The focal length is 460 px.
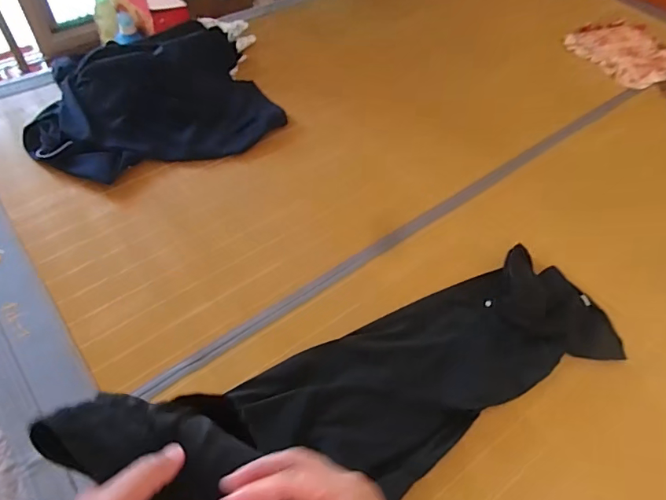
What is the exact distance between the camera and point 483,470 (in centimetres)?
62.8

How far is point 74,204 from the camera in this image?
2.883ft

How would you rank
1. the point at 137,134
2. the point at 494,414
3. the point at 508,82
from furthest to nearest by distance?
the point at 508,82
the point at 137,134
the point at 494,414

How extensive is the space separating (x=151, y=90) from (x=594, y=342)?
1.01m

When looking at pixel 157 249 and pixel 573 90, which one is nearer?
pixel 157 249

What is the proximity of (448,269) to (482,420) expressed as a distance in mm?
299

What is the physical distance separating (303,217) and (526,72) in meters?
0.82

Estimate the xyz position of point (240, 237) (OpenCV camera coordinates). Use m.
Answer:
(-0.189, -0.022, 0.921)

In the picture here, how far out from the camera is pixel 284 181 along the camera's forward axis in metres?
1.03

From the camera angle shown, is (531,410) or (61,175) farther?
(61,175)

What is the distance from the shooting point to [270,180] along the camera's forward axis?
40.21 inches

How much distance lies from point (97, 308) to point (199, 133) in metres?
0.46

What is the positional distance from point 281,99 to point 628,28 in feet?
3.57

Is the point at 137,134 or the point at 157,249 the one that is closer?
the point at 157,249

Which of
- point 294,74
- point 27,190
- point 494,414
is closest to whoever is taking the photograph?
point 494,414

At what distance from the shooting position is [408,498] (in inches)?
23.42

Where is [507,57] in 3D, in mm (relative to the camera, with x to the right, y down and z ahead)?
(491, -540, 1391)

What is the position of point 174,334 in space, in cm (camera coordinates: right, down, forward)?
(-27.3, 14.6, 75.9)

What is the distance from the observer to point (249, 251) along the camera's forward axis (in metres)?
0.90

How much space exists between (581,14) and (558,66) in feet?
0.90

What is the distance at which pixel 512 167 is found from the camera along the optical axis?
3.768 ft

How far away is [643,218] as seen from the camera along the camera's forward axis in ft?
3.75

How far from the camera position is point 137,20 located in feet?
6.22
